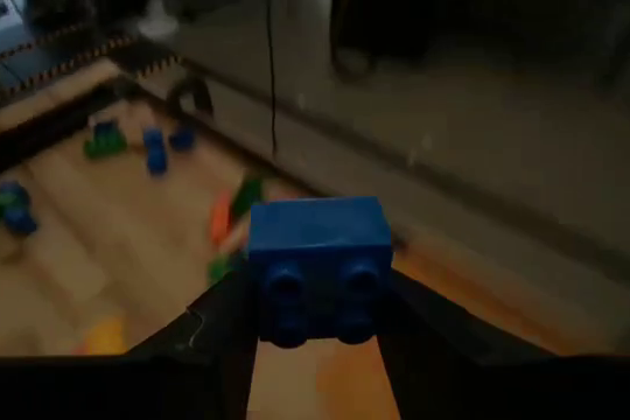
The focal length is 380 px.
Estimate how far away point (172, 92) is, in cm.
66.8
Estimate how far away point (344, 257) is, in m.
0.087
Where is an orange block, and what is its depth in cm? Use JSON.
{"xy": [221, 210], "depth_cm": 48.6}
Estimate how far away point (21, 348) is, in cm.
40.8
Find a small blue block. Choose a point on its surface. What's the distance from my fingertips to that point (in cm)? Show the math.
Where the fingertips would meet: at (319, 277), depth ≈ 10.9 cm
Small blue block: at (20, 223), depth ≈ 49.4 cm
Forward = object depth - fingertip depth = 49.4 - 10.9 = 38.5 cm
Right of the fingertips ≈ -35.5 cm
Down from the fingertips ≈ -0.4 cm
Straight-line distance = sqrt(forward^2 + right^2 + down^2) = sqrt(38.5^2 + (-35.5)^2 + (-0.4)^2) = 52.4 cm
